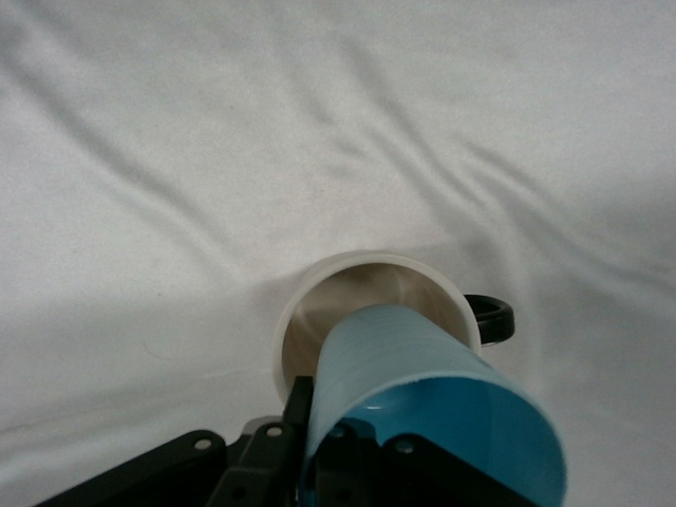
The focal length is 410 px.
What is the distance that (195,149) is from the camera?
0.254 metres

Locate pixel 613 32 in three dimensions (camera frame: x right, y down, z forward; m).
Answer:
(0.179, -0.149, 0.268)

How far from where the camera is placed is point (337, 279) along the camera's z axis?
26.4 centimetres

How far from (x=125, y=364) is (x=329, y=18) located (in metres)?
0.254

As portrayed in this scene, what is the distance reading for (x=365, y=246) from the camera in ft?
0.875

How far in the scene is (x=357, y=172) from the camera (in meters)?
0.263

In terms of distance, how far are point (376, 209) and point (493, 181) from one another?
8.0 cm

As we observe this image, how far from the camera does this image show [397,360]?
0.123 meters

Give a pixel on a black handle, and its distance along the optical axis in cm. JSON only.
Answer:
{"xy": [492, 317], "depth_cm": 20.6}

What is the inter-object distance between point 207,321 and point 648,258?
0.301 meters

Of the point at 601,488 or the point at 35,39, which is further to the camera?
the point at 601,488

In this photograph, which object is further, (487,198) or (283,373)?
(487,198)

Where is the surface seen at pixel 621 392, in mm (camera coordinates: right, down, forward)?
(198, 95, 286)

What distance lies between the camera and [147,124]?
0.822ft

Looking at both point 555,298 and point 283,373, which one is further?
point 555,298

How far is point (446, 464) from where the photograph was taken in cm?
10.2

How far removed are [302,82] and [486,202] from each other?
0.141 m

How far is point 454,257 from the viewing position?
27.1cm

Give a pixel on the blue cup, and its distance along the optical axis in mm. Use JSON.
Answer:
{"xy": [423, 392], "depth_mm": 190}
